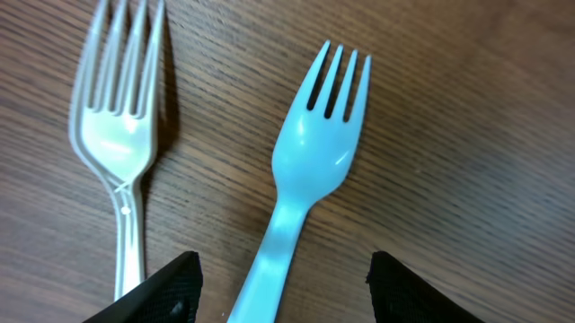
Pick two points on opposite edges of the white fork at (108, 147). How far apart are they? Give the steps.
Real span ≈ 2.7 cm
Opposite edges: (72, 146), (155, 150)
Apparent span = √((155 - 72)² + (150 - 146)²) = 83 px
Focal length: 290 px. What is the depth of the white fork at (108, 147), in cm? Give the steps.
Distance from the camera = focal length × real span / apparent span = 290 × 2.7 / 83 = 9.4 cm
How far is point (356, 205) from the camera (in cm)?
11.3
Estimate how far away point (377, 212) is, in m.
0.11
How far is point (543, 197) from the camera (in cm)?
11.0
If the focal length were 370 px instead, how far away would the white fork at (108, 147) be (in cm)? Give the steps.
Distance from the camera = focal length × real span / apparent span = 370 × 2.7 / 83 = 12.0 cm
